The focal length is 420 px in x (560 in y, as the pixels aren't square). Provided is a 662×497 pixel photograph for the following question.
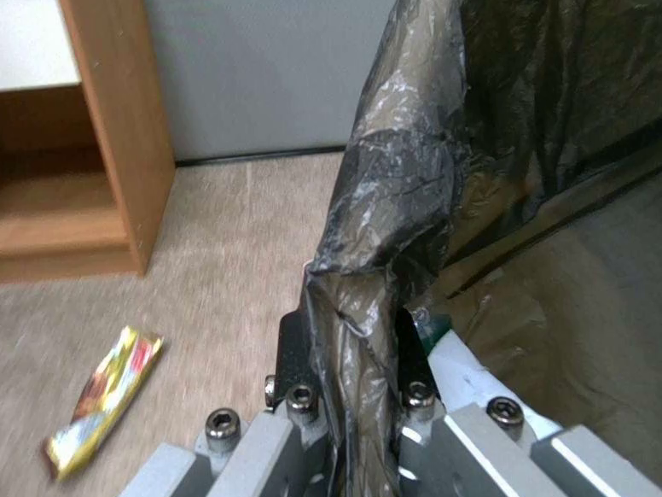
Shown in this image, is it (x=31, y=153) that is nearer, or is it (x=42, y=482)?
(x=42, y=482)

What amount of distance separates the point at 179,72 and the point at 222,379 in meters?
0.46

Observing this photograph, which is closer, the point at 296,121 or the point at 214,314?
the point at 214,314

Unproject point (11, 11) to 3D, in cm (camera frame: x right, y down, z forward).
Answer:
(-36.3, -20.2, 45.6)

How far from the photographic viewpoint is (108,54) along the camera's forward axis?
0.56 meters

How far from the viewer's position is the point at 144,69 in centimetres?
69.0

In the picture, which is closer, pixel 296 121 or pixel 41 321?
pixel 41 321

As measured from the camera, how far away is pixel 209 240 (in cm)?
69.3

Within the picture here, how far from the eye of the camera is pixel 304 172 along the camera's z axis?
81.8cm

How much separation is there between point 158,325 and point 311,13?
1.532 ft

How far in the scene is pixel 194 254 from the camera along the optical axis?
0.67 m

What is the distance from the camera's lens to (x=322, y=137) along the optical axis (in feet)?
2.81

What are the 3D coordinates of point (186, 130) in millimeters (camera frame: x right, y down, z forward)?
(-286, -175, 815)

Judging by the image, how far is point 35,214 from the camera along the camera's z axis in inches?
26.14

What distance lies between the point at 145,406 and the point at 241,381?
4.79 inches

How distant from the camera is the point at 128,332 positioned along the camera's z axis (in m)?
0.54

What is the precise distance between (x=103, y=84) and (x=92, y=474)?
0.36m

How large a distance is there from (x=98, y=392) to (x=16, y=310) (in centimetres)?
22.3

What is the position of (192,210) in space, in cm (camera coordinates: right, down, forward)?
(-25.2, -5.2, 74.7)

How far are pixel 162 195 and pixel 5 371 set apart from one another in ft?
1.06

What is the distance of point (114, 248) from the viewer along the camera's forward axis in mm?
640
